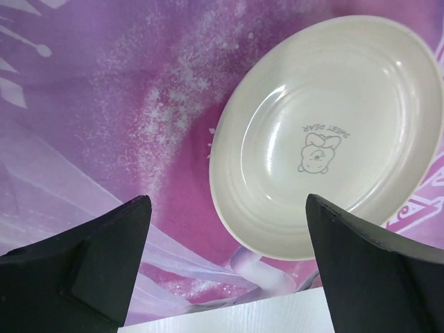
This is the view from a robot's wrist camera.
(1) Is the plate located at (333, 131) more in the foreground than point (390, 312)?
Solution: no
(2) Distance, point (390, 312) to the plate located at (333, 131), in mm?
Solution: Approximately 171 millimeters.
(3) Report the depth value at point (281, 135). Use mm.
Solution: 211 millimeters.
(4) Depth-wise, point (393, 94) or point (195, 274): which comes first?
Solution: Should be point (393, 94).
(5) Give me the range from the camera to point (155, 252). Use mm.
Solution: Depth: 231 millimeters.
